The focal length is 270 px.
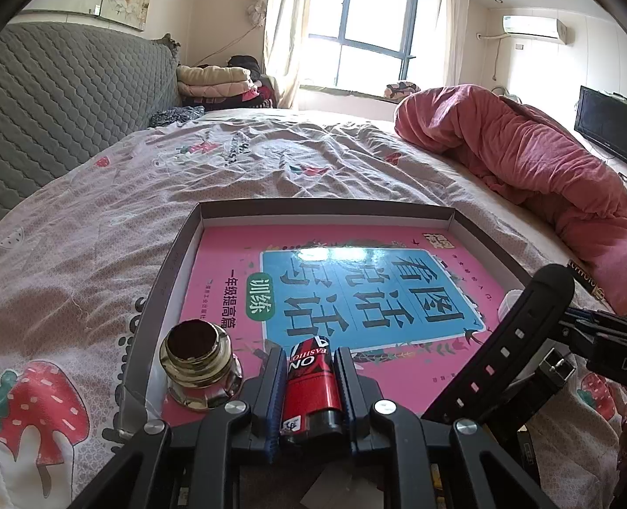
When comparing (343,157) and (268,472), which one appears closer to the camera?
(268,472)

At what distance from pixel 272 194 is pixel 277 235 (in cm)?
11.9

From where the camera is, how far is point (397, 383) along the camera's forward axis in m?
0.134

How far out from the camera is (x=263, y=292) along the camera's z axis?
191mm

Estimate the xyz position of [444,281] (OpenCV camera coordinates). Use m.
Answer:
(0.118, 0.022, 0.222)

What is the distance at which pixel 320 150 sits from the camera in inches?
21.89

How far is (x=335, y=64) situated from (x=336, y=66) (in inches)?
1.30

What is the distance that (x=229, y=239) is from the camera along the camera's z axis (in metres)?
0.244

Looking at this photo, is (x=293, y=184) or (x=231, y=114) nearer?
(x=293, y=184)

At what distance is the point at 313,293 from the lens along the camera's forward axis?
0.635 feet

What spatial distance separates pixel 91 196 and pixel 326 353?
0.434 metres

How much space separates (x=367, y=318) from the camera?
0.176m

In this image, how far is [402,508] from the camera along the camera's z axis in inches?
1.36

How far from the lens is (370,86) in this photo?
2966 millimetres

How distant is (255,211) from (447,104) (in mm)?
810

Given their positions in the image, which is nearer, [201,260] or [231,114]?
[201,260]

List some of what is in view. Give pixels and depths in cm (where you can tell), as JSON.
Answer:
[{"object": "pink duvet", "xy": [534, 169]}, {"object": "gold-capped glass ink bottle", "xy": [198, 366]}, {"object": "grey padded headboard", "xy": [51, 125]}, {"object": "shallow grey box lid", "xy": [174, 261], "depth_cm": 17.9}]

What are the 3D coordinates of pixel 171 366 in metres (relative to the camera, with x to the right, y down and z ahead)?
(-0.065, 0.049, 0.102)
